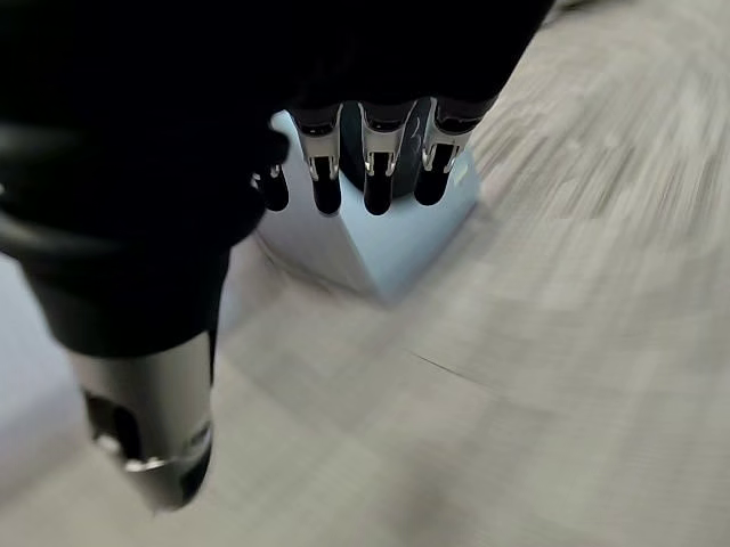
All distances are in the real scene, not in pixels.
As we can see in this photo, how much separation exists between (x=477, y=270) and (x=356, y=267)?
30.7 cm

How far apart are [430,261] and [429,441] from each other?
0.518m

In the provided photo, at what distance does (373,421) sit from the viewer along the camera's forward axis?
726 mm

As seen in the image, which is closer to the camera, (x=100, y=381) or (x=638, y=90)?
(x=100, y=381)

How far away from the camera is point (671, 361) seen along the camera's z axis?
57.5 cm

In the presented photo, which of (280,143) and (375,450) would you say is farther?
(375,450)

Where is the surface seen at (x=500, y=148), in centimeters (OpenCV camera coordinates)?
(54.4, -51.0, 127.6)

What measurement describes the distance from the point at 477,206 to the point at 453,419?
2.278 ft

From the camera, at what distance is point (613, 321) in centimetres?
66.3

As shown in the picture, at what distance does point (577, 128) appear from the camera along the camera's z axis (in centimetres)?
116.2

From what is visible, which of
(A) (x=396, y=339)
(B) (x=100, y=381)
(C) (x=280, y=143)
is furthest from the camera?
(A) (x=396, y=339)

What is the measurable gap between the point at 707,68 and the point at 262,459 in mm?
1726

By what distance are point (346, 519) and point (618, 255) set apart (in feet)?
2.479

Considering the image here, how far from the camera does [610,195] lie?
35.19 inches

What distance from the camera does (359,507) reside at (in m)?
0.620

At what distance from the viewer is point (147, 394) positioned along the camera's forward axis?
10.1cm

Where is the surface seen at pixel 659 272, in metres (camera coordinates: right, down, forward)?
(0.605, -0.037, 0.693)

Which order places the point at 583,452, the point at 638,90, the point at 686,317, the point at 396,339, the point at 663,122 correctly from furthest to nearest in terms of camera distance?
the point at 638,90, the point at 663,122, the point at 396,339, the point at 686,317, the point at 583,452

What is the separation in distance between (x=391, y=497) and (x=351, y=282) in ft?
1.729

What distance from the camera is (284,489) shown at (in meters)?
0.700

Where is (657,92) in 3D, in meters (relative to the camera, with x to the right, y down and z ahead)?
(0.975, -0.627, 1.111)

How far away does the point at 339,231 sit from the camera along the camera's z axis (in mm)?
830
